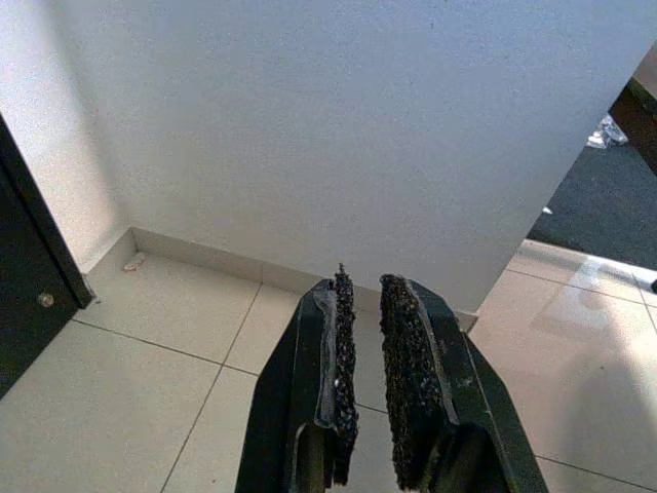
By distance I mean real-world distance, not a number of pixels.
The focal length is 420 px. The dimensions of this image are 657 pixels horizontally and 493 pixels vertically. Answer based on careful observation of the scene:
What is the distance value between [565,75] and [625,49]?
0.075m

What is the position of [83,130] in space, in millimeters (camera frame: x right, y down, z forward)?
(-506, -228, 858)

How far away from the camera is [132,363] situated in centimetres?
90.3

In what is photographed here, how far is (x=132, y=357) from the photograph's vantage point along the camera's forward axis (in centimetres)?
91.2

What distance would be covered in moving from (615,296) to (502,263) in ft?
1.729

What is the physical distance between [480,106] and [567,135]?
0.482ft

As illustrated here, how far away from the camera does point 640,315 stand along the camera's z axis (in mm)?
1110

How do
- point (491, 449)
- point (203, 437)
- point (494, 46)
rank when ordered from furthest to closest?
point (203, 437) > point (494, 46) > point (491, 449)

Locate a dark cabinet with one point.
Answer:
(30, 277)

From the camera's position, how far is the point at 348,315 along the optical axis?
0.088m

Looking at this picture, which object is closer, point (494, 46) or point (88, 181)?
point (494, 46)

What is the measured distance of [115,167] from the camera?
94.0 cm

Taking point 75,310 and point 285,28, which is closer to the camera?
point 285,28

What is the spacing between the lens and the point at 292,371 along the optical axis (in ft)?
0.241

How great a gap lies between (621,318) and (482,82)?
83.6 cm

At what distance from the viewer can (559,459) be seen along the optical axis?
0.848m

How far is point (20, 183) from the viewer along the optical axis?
741 mm

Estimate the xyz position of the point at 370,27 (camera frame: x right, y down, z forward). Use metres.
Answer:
(0.063, -0.321, 0.622)
